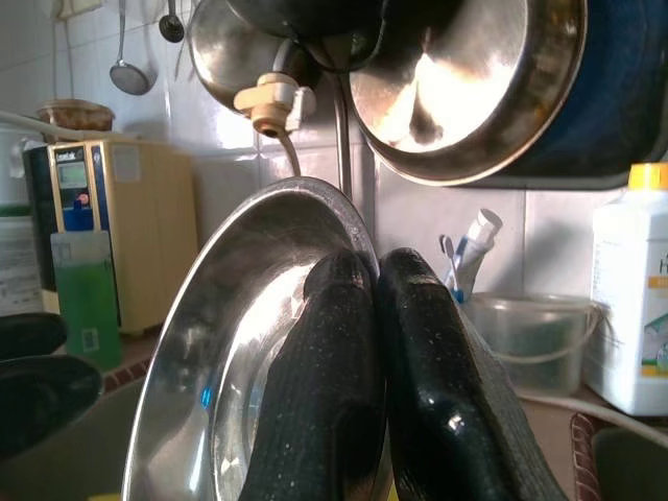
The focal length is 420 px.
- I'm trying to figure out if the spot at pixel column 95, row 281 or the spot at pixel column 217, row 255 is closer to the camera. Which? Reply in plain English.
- It's the spot at pixel column 217, row 255.
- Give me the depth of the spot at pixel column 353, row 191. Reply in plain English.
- Looks like 570 mm.
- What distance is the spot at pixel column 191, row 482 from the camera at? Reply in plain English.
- About 176 mm from the camera.
